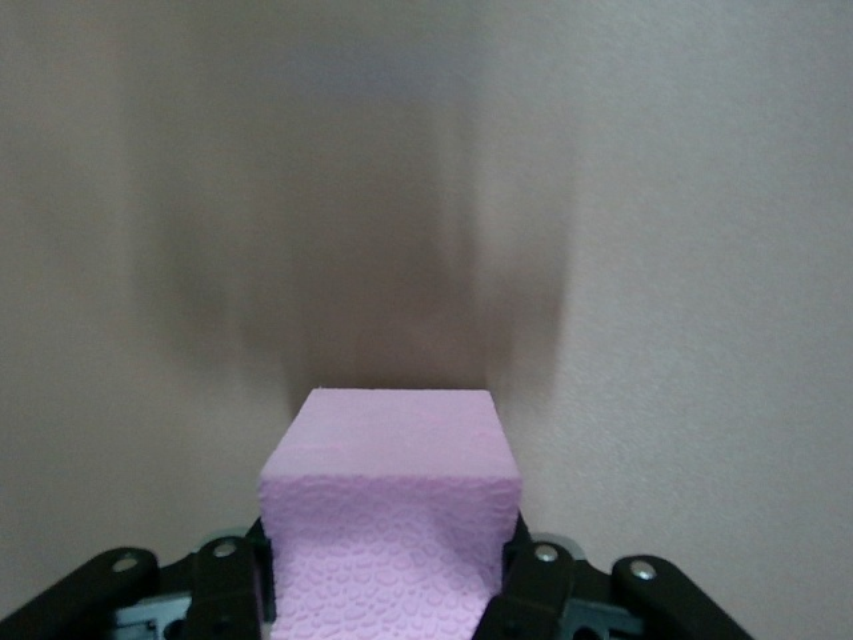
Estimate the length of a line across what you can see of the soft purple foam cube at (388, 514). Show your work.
Real size ≈ 5.9 cm
Opposite edges: (261, 514), (516, 514)
Size in the image = 516 - 261 = 255 px
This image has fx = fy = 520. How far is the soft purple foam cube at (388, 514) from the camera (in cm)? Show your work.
Depth = focal length × real size / size in the image = 520 × 5.9 / 255 = 12.0 cm
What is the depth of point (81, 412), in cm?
20.0
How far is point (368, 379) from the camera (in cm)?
17.9
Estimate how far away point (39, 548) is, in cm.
21.8
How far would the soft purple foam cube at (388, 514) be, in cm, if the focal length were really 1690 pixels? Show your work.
Depth = focal length × real size / size in the image = 1690 × 5.9 / 255 = 39.1 cm
